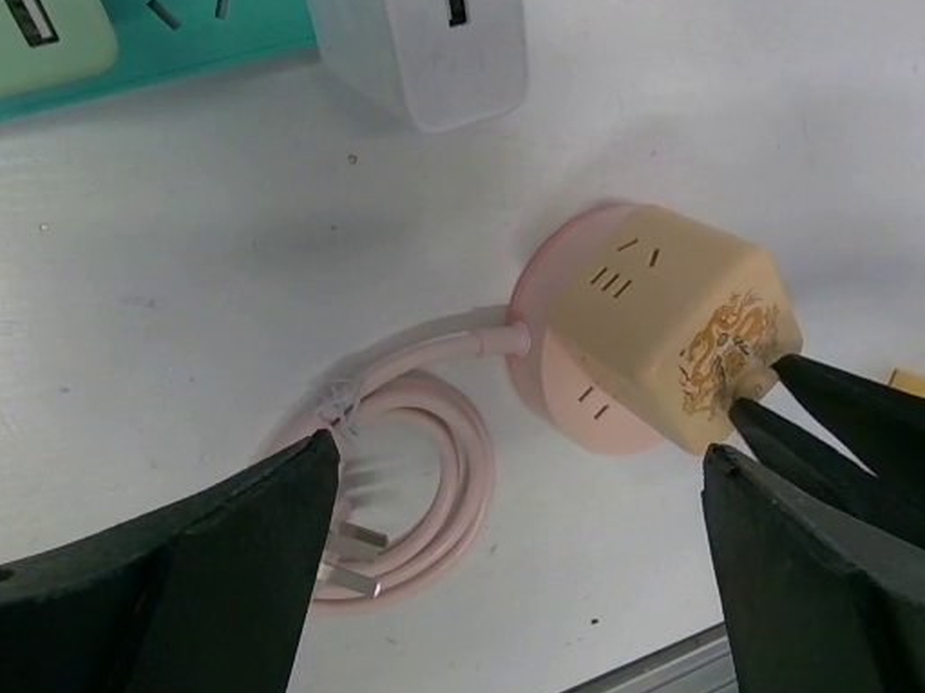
which way does the plug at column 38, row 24 need to move to get to the white charger? left or right?
right

Which way, left or right, should the teal power strip be dragged across the image to reach the white charger?
right

